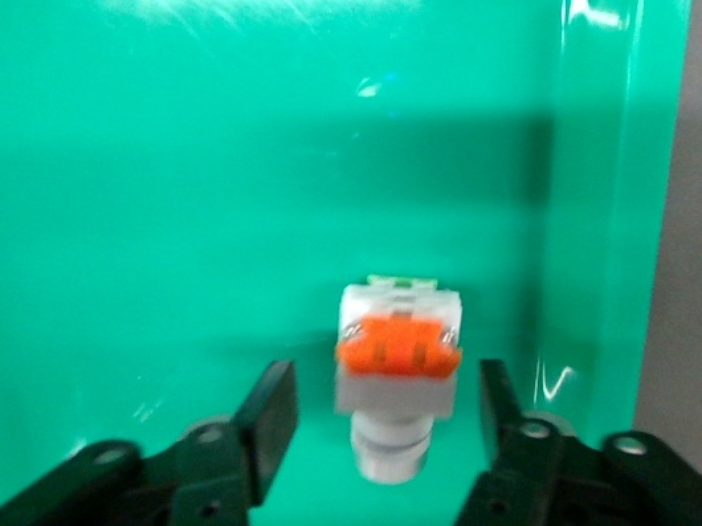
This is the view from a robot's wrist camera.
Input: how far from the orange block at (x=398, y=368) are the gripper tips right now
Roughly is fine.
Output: approx 2 centimeters
